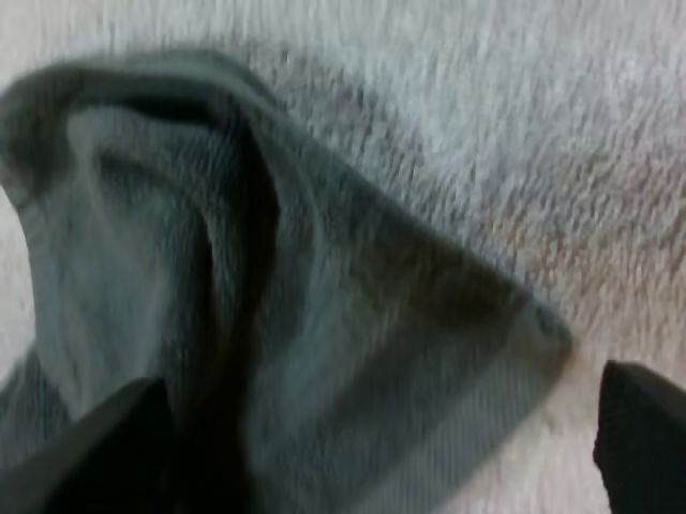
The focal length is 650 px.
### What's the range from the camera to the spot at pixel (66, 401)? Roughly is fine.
roughly 9 in

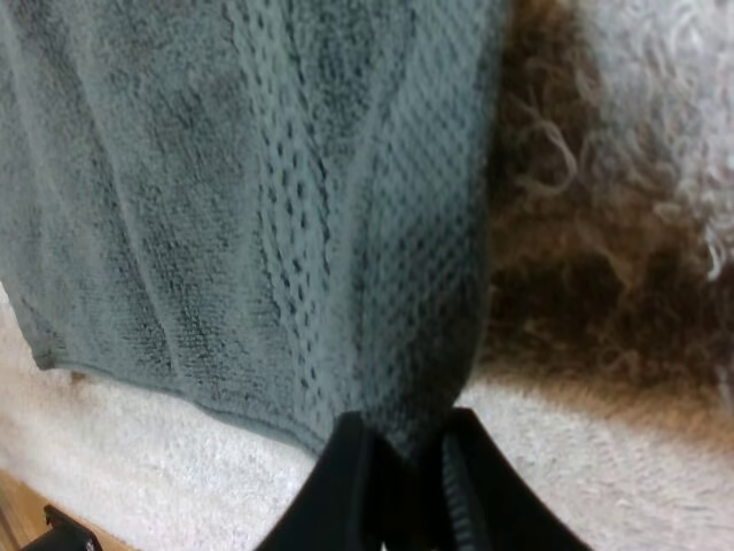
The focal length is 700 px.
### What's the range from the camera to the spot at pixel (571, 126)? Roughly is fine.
roughly 4 in

